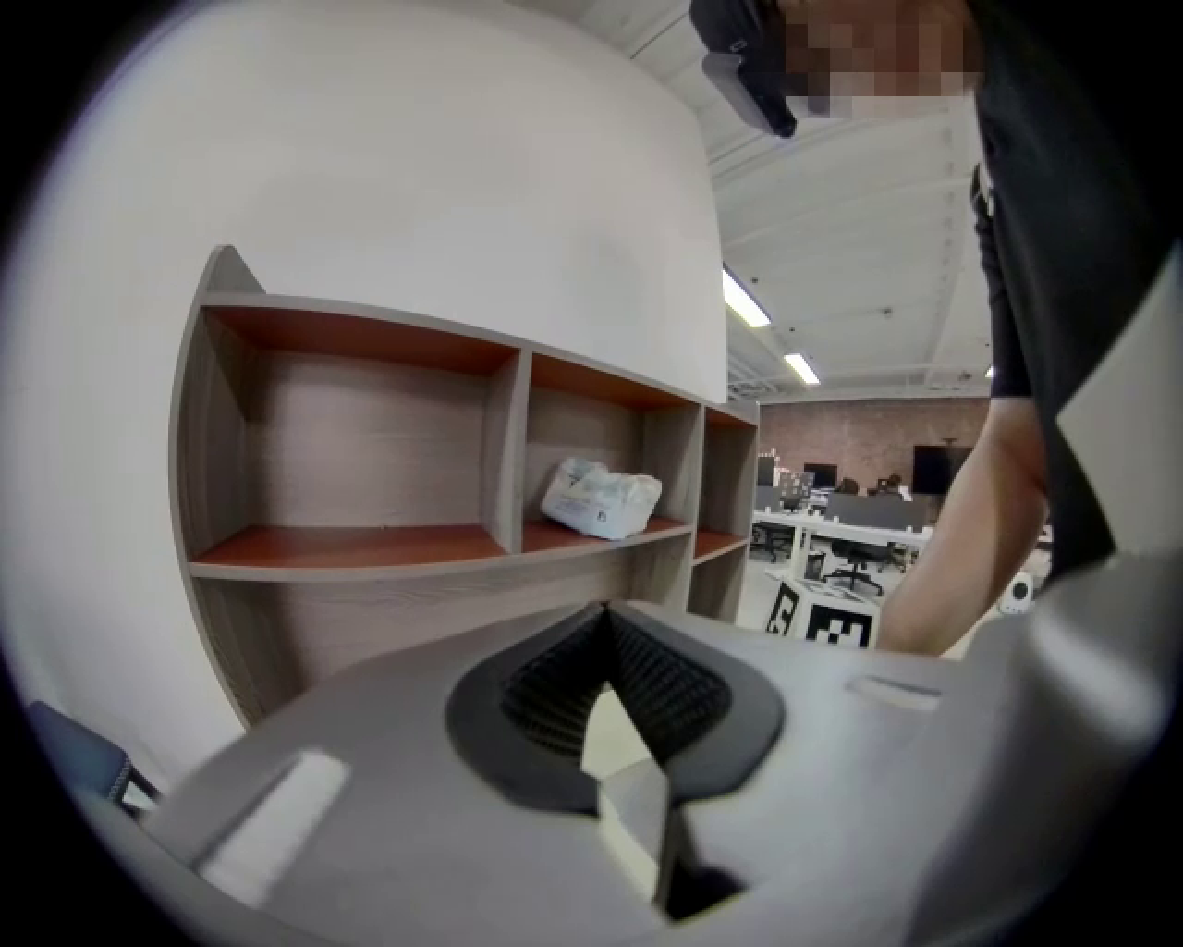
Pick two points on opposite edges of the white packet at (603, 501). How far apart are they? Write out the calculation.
Actual size ≈ 15.4 cm
Edge pixels: (548, 488), (652, 514)
Size in the image = sqrt((652 - 548)^2 + (514 - 488)^2) = 107 px
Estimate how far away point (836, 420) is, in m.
3.90
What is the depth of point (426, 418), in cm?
31.0
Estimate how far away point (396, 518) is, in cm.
29.4
